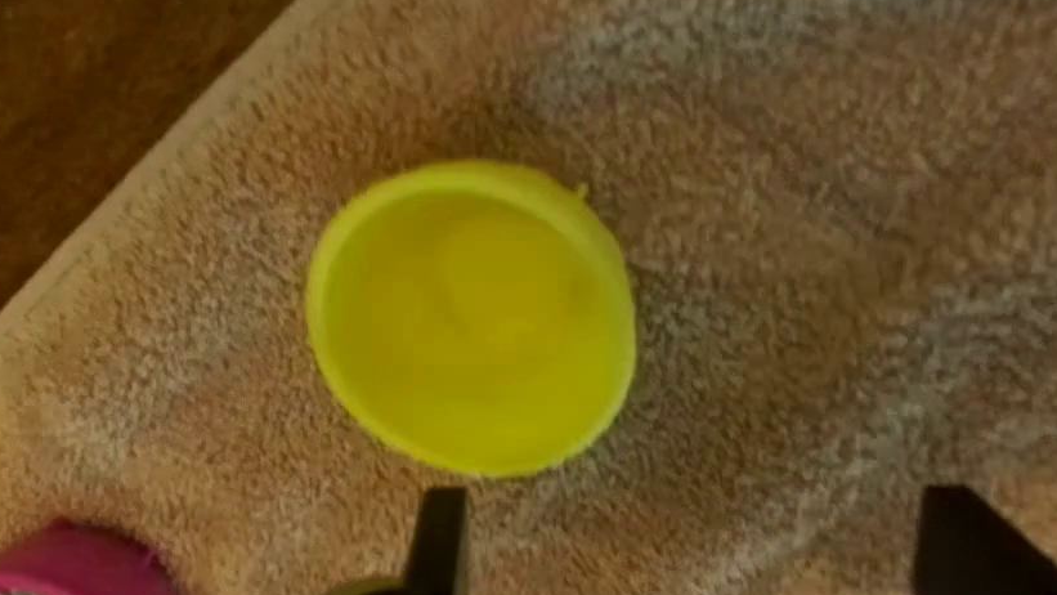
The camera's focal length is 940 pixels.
Is the round yellow plastic cup at pixel x=467, y=294 more than 100 mm wide from edge to edge? (Y/N)
N.
To get to the round yellow plastic cup at pixel x=467, y=294, must the peach-orange terry towel at pixel x=948, y=148 move right or left in the picture?
left
To reach the peach-orange terry towel at pixel x=948, y=148 in this image, which way should the round yellow plastic cup at pixel x=467, y=294 go vertically?
up
